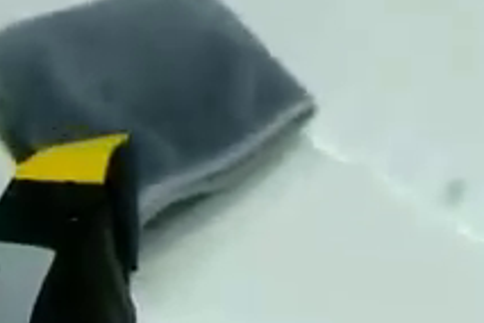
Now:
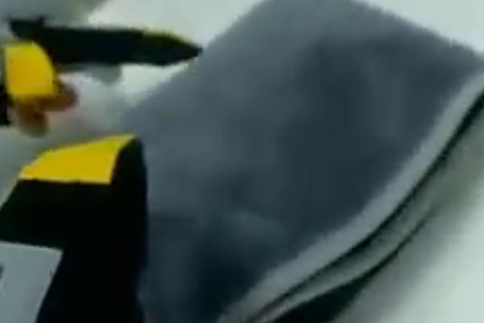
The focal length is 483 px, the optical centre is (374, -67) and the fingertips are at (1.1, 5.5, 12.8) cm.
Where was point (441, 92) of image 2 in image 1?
[279, 101]
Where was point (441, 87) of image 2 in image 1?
[280, 100]
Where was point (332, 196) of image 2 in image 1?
[201, 134]
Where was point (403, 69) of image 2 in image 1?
[259, 74]
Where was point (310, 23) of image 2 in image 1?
[206, 13]
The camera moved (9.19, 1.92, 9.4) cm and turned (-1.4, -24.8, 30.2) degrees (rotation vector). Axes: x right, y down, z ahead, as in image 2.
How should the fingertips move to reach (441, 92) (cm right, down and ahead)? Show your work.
Same point in image 1: (279, 101)
Lens distortion: large, but it has little effect on this depth
With the camera's turn undone = (279, 101) rotated by (1.4, 24.8, -30.2) degrees = (582, 66)
Shift in x = 582 - 441 = 141 px
Pixels from centre = 582 - 374 = 208 px
Depth = (focal length × move right - pixels from centre × move ahead) / shift = (483 × 9.19 - 208 × 9.4) / 141 = (4438.77 - 1955.2) / 141 = 2483.57 / 141 = 17.6 cm
Right of the camera ≈ 2.6 cm
Down from the camera ≈ 6.0 cm
Offset = (right, down, depth) - fingertips = (2.6, 6.0, 17.6) - (1.1, 5.5, 12.8) = (1.5, 0.5, 4.8) cm
Between the fingers? no
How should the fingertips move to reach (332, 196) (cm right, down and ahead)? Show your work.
Same point in image 1: (201, 134)
Lens distortion: large, but it has little effect on this depth
With the camera's turn undone = (201, 134) rotated by (1.4, 24.8, -30.2) degrees = (526, 123)
Shift in x = 526 - 332 = 194 px
Pixels from centre = 526 - 374 = 152 px
Depth = (focal length × move right - pixels from centre × move ahead) / shift = (483 × 9.19 - 152 × 9.4) / 194 = (4438.77 - 1428.8) / 194 = 3009.97 / 194 = 15.5 cm
Right of the camera ≈ -1.5 cm
Down from the camera ≈ 9.5 cm
Offset = (right, down, depth) - fingertips = (-1.5, 9.5, 15.5) - (1.1, 5.5, 12.8) = (-2.6, 4.0, 2.7) cm
Between the fingers? no
